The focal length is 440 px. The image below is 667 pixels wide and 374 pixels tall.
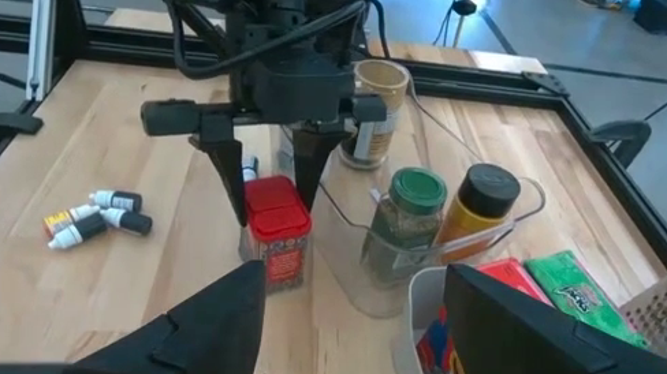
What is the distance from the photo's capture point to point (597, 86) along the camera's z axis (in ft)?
9.14

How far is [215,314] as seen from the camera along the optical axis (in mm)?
73

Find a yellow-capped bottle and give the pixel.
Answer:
(474,214)

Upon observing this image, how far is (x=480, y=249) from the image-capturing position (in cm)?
37.3

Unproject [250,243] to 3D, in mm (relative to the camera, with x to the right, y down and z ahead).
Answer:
(-67, 46, 355)

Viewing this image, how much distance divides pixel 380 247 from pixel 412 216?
4.2 centimetres

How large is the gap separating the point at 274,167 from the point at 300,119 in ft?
0.75

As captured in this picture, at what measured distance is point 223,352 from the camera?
7.1 centimetres

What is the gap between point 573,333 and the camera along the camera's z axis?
0.226ft

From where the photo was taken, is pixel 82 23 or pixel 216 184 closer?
pixel 216 184

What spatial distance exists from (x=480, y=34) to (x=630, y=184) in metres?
2.82

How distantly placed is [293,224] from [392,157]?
0.25 m

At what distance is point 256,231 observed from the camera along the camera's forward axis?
0.34 metres

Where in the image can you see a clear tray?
(361, 275)

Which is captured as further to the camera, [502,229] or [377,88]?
[377,88]

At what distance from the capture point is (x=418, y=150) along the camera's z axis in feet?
1.89

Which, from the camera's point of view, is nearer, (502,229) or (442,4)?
(502,229)

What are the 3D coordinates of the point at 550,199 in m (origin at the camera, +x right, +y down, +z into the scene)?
(0.261, 0.016, 0.541)

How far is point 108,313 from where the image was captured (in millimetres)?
348

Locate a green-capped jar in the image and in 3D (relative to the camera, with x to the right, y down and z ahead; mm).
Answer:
[407,227], at (59, 32, 353)
